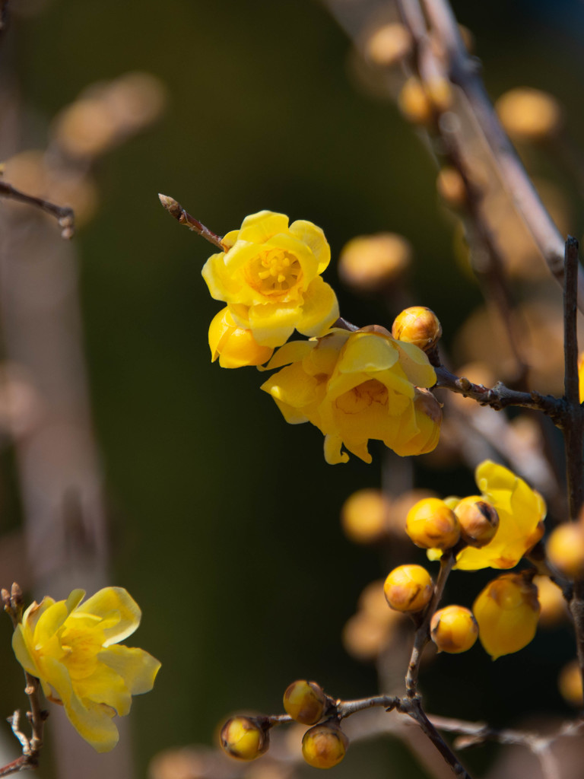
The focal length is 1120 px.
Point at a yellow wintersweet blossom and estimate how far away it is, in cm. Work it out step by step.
Position in the image: (358, 392)
Endpoints: (268, 365), (441, 415)
Size in the image = √((441 - 268)² + (415 - 365)²) = 180 px
True size ≈ 2.6 cm
Depth = focal length × true size / size in the image = 1120 × 2.6 / 180 = 16.2 cm
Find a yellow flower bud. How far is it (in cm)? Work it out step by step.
Position in the image: (507, 614)
Endpoints: (495, 659), (515, 573)
Size in the image = √((515 - 495)² + (659 - 573)²) = 88 px
True size ≈ 1.4 cm
Depth = focal length × true size / size in the image = 1120 × 1.4 / 88 = 17.8 cm
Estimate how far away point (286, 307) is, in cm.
16.5
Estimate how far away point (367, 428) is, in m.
0.167
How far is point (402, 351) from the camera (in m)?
0.163
